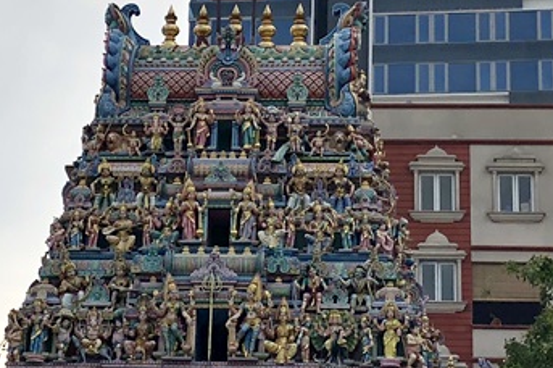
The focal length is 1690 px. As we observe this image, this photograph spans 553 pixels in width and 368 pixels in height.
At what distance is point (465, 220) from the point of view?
61120mm

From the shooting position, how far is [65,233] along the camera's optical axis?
139ft

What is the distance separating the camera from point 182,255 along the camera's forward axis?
41606 millimetres

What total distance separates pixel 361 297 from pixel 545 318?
996 cm

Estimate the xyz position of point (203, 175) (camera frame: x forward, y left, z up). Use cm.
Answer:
(4339, 186, 23)

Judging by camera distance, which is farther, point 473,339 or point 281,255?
point 473,339

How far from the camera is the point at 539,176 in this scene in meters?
61.7

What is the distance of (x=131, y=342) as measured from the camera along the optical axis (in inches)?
1571

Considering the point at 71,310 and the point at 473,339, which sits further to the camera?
the point at 473,339

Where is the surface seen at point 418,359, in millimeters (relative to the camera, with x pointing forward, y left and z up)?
(39744, -3301, -4072)

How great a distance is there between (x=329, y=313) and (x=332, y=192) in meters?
4.10

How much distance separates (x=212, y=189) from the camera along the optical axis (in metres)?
42.8

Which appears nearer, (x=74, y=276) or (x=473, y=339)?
(x=74, y=276)

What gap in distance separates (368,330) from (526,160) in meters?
23.0

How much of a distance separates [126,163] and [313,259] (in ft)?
19.0

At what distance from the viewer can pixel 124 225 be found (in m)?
42.0

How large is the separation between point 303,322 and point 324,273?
5.17 feet

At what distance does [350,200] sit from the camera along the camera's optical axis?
4300cm

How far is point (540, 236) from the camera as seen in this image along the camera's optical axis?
61.4 meters

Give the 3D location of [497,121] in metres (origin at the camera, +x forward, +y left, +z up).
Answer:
(62.28, -8.09, 2.28)

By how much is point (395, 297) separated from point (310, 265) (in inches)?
90.2
